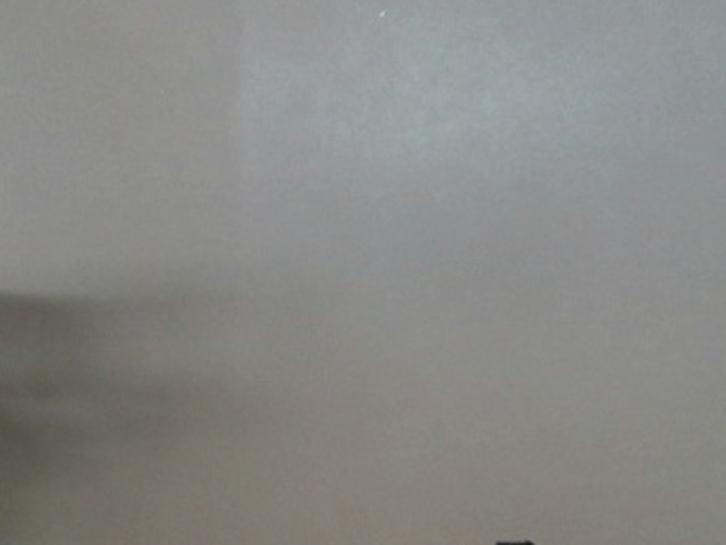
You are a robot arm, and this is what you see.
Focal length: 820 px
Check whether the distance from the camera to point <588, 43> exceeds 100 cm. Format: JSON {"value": false}
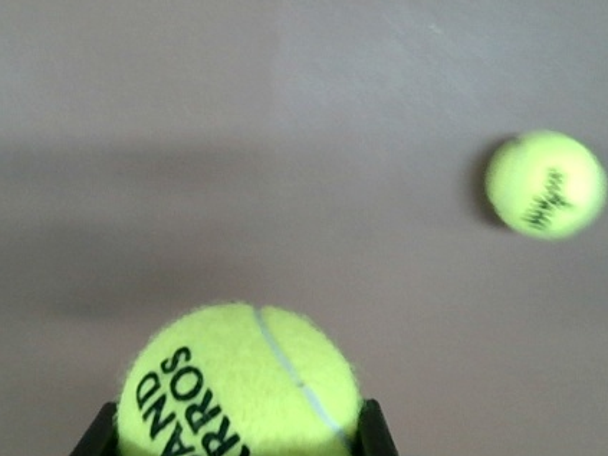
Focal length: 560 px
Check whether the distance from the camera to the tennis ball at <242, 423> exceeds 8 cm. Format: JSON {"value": true}
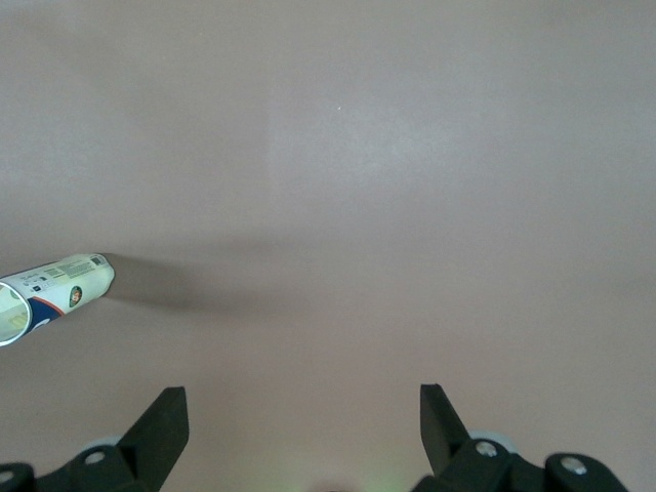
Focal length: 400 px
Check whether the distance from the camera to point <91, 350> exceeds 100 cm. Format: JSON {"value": false}
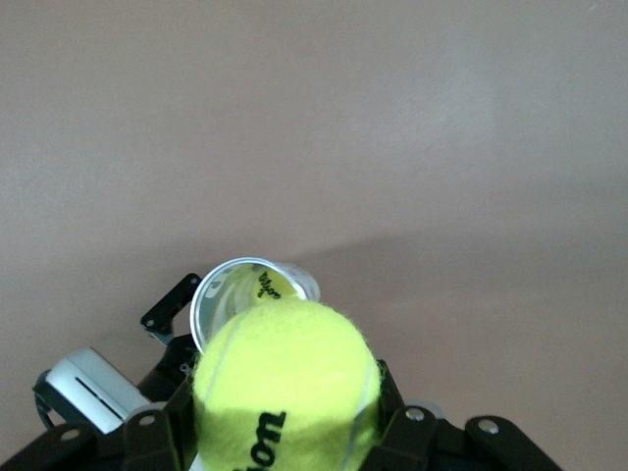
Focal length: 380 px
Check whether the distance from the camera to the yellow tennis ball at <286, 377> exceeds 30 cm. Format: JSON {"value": false}
